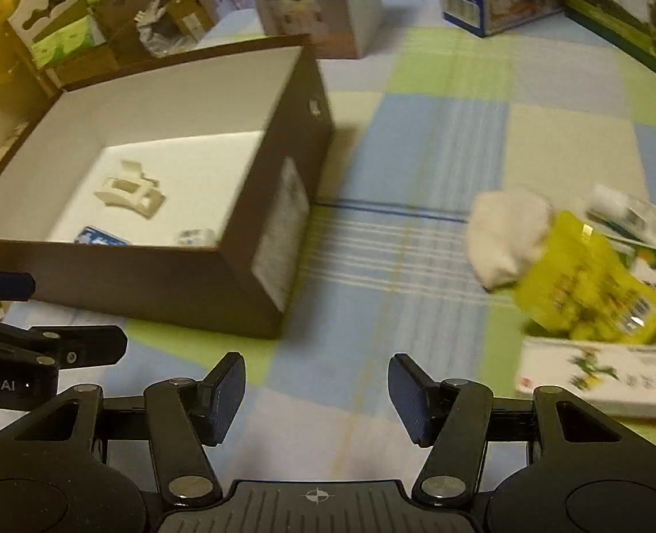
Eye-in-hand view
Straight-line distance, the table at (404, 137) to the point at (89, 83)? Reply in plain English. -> 36 cm or so.
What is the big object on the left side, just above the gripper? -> It is an open brown box with a white interior and a few small items inside.
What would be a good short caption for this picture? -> Robot gripper over a cluttered table
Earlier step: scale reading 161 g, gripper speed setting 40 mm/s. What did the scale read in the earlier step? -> 161 g
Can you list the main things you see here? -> Black gripper, open brown box, checkered tablecloth, yellow packet, white cloth-like bundle, several other boxes
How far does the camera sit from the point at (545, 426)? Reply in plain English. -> About 7 cm from the camera.
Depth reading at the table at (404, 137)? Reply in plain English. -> Roughly 40 cm.
